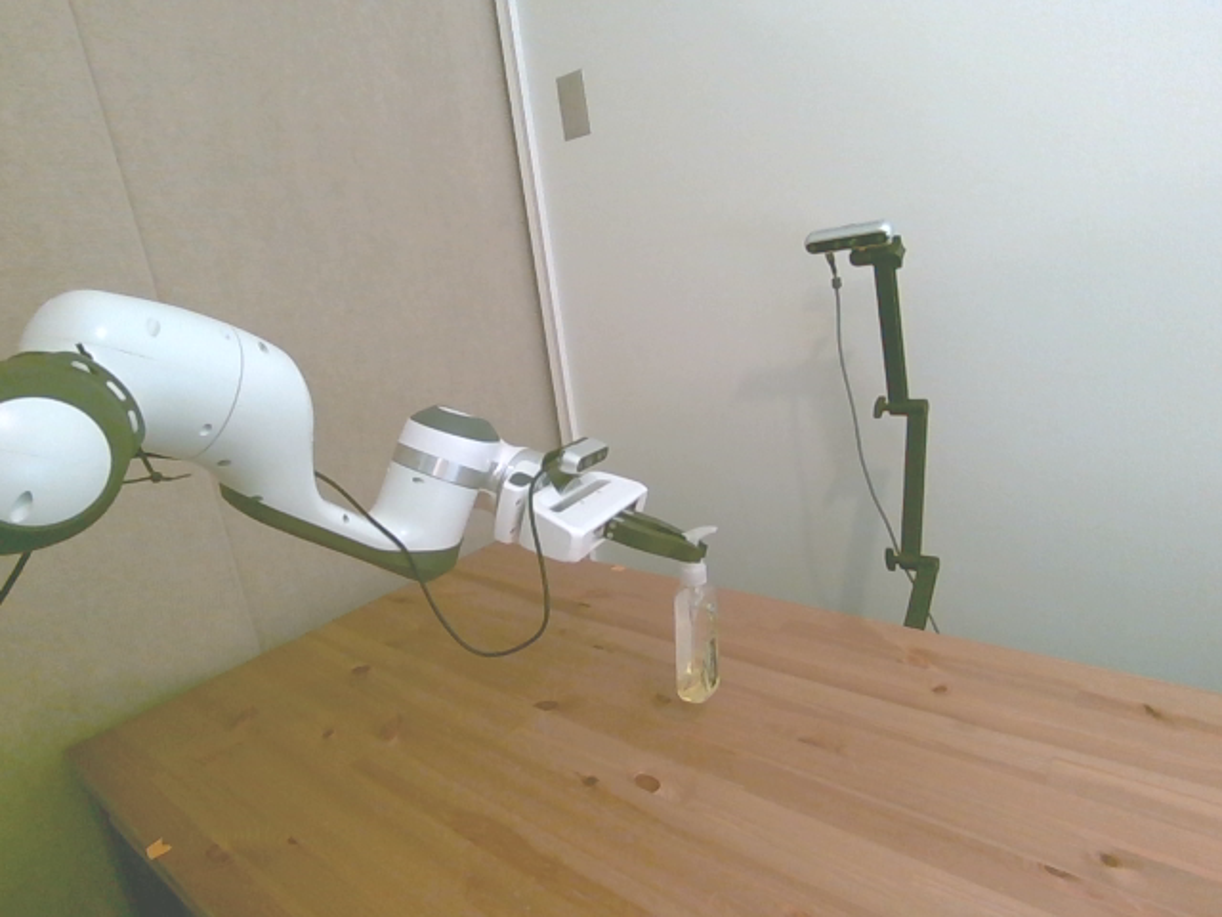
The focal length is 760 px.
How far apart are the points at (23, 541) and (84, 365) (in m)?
0.112
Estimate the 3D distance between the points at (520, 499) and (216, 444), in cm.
29.1
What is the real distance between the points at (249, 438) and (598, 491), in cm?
38.1
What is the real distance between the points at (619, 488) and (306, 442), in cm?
36.6
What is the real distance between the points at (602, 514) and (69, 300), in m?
0.479
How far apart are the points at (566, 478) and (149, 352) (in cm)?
42.3
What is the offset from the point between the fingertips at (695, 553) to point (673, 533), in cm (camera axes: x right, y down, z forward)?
-2.3, -1.9, 0.7
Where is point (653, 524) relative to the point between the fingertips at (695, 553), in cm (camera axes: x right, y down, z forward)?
-4.2, -2.8, 2.0
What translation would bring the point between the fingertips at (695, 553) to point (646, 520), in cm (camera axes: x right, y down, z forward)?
-5.0, -3.2, 2.6
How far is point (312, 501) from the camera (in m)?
0.646
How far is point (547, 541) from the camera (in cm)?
74.1
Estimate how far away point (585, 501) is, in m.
0.811
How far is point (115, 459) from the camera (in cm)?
44.1
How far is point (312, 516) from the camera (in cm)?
65.3
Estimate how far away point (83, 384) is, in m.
0.435
